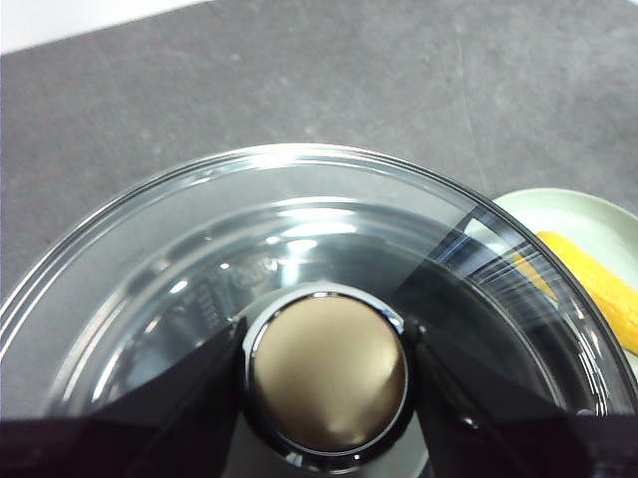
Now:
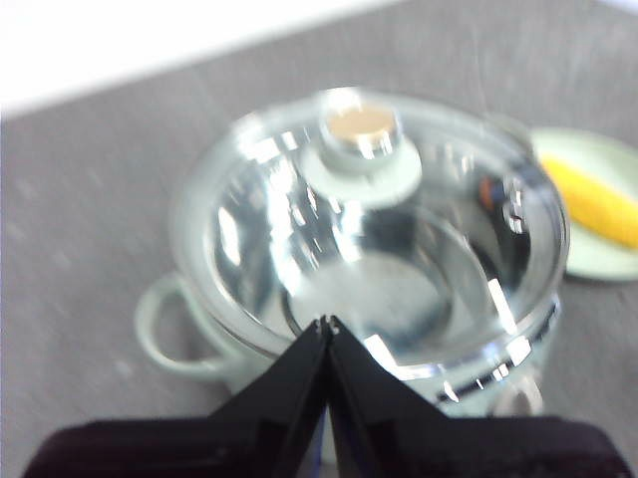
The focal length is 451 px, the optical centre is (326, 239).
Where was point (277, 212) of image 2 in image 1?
hidden
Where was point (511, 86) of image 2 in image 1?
[502, 105]
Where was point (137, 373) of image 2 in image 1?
out of view
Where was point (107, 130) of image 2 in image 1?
out of view
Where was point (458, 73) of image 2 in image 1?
[438, 81]
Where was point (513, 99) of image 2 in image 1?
[505, 125]
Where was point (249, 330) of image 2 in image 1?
out of view
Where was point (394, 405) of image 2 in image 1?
on the gripper
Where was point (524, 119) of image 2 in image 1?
[518, 155]
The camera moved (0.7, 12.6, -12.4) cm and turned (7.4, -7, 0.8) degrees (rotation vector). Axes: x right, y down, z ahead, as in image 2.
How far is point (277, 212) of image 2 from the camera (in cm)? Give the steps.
Match in image 1: hidden, so can't triangulate
Estimated depth ~ 36.1 cm
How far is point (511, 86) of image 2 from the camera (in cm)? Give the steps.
Match in image 1: (502, 105)
Lens distortion: small
With the camera's turn undone = (502, 105) rotated by (-7.4, 7, -0.8) degrees = (561, 158)
Shift in y = 158 - 86 = 72 px
Pixels from centre = 158 - 239 = -81 px
Depth = (focal length * move down - pixels from centre * move ahead) / shift = (451 * 12.6 - (-81) * (-12.4)) / 72 = (5682.6 - 1004.4) / 72 = 4678.2 / 72 = 65.0 cm
